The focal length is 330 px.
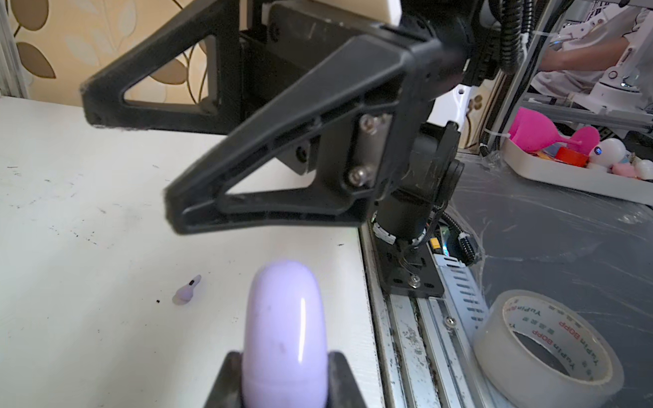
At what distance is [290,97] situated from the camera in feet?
0.313

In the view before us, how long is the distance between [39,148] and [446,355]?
62.2 centimetres

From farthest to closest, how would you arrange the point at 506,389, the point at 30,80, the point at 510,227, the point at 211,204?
the point at 30,80
the point at 510,227
the point at 506,389
the point at 211,204

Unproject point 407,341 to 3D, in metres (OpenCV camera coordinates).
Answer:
(0.075, 0.123, 0.344)

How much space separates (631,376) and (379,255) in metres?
0.250

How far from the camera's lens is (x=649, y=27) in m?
1.032

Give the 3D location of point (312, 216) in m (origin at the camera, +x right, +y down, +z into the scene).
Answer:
(-0.006, 0.004, 0.121)

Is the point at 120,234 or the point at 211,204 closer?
the point at 211,204

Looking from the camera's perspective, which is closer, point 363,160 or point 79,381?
point 363,160

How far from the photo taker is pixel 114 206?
0.409 m

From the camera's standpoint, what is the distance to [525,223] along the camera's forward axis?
21.63 inches

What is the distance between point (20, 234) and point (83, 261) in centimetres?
9.1

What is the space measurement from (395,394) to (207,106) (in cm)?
26.8

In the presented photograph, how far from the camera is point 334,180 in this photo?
0.126 m

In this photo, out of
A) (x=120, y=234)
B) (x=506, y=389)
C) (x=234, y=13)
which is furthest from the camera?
(x=120, y=234)

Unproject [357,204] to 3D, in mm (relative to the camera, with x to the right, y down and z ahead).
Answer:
(11, 0, 132)

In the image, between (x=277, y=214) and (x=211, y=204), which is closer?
(x=211, y=204)

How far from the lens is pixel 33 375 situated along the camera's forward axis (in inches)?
9.66

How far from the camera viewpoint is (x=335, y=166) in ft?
0.405

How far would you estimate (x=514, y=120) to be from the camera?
27.96 inches

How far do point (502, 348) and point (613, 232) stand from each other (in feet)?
1.296

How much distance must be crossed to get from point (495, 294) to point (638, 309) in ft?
0.567

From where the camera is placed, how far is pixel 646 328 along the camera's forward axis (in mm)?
425
